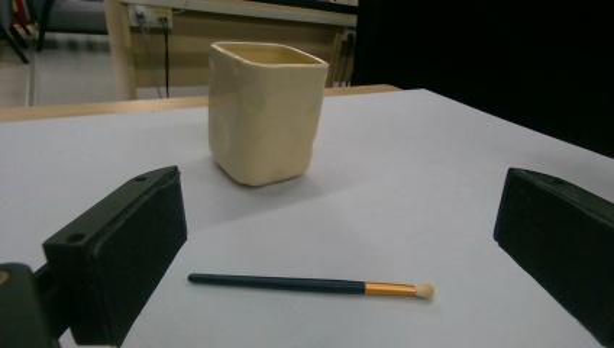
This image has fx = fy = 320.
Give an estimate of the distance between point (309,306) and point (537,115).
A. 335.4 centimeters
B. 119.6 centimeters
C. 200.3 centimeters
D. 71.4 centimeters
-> B.
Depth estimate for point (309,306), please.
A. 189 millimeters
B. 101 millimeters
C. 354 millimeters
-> A.
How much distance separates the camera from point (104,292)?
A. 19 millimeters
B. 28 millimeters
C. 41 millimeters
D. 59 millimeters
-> D.
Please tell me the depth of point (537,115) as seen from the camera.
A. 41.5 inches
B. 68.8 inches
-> A.
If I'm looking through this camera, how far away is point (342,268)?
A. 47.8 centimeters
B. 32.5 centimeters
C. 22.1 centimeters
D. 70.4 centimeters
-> C.
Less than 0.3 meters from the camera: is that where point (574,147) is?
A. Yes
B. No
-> B.
